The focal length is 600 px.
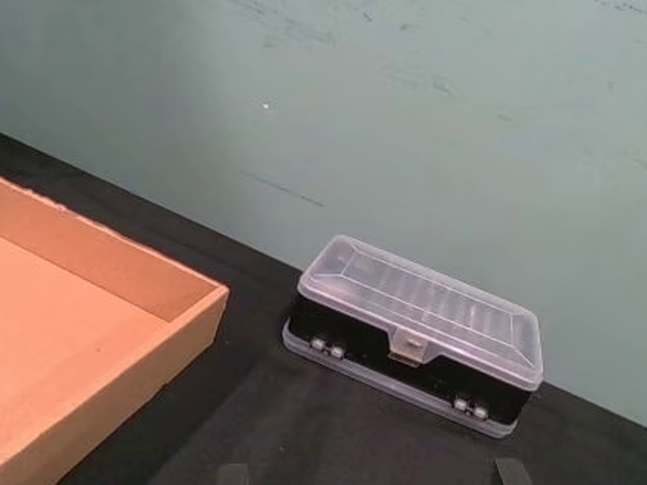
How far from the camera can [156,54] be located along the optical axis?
0.763m

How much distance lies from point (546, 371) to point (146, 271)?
53.7cm

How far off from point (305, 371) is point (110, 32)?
0.596 metres

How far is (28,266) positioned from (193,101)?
44.2 cm

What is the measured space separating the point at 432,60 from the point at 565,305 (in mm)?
313

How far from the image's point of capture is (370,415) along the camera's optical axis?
347 millimetres

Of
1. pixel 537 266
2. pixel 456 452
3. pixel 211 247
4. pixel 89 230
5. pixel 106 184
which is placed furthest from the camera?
pixel 537 266

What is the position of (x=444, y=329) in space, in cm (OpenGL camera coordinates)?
(7.3, -5.3, -36.2)

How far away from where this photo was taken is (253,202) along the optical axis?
30.79 inches

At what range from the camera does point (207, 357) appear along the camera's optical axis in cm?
34.8

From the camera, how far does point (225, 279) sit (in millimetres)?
432

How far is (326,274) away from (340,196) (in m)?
0.373

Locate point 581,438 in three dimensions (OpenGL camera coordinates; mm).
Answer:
(173, -131, -395)

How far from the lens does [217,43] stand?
0.731m

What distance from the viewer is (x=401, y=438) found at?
33.7 cm

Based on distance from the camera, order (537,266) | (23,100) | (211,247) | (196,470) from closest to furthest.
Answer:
(196,470) < (211,247) < (537,266) < (23,100)

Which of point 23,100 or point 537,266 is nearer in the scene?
point 537,266

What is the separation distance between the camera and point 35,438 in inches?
8.35

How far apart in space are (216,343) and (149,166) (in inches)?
20.25

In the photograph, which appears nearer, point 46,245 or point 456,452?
point 456,452

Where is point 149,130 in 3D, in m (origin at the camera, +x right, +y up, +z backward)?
(-0.230, 0.147, -0.802)

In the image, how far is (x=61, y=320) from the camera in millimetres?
335

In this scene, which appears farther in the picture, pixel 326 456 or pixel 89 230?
pixel 89 230
